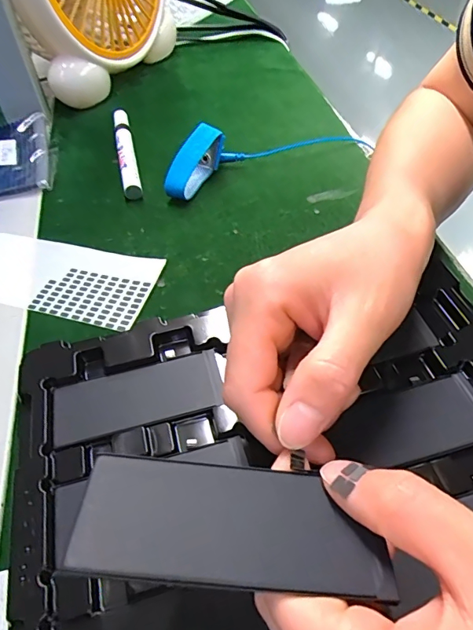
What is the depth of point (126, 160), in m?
0.406
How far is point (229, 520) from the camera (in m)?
0.134
